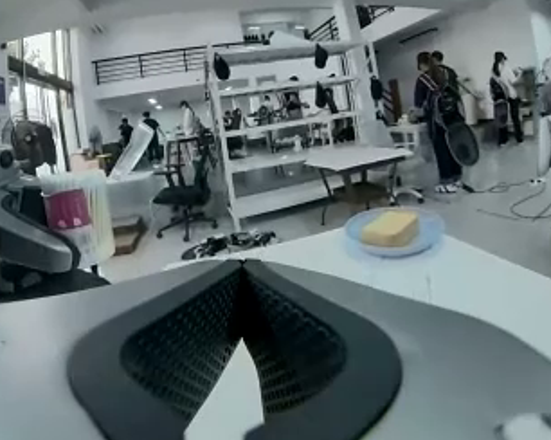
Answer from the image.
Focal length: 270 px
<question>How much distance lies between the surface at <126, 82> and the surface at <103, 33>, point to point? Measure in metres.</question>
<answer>Approximately 1.09 meters</answer>
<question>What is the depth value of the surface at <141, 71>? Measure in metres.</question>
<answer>Approximately 4.04 meters</answer>
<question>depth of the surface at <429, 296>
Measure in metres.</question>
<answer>Approximately 0.49 meters</answer>
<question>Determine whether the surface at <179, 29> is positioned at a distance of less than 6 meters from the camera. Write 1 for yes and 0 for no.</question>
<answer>1</answer>
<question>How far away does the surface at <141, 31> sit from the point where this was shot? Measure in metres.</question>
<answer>Approximately 3.73 meters</answer>
